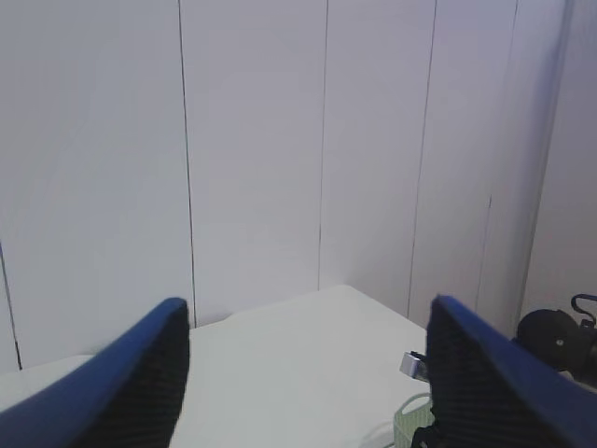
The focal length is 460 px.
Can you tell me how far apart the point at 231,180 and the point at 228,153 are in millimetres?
74

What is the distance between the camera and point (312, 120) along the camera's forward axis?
1287 mm

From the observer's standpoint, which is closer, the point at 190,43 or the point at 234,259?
the point at 190,43

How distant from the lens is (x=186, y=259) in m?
1.205

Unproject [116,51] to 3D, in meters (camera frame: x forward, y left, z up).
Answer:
(0.986, 0.390, 0.335)

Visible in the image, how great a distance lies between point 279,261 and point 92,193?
0.554 m

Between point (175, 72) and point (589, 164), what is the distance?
1.534 metres

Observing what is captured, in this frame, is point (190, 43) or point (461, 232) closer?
point (190, 43)

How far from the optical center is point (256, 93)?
46.32 inches

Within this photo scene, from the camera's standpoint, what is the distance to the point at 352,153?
4.573ft

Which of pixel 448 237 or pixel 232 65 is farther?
pixel 448 237

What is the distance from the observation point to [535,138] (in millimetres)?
1847

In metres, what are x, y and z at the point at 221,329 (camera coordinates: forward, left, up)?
(1.242, 0.209, -0.327)

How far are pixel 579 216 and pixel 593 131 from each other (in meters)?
0.328

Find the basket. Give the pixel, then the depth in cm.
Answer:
[410,420], 81.5 cm

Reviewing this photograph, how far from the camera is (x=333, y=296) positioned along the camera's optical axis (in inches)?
57.25

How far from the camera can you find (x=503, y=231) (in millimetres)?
1923

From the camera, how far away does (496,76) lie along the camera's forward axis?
5.340 feet
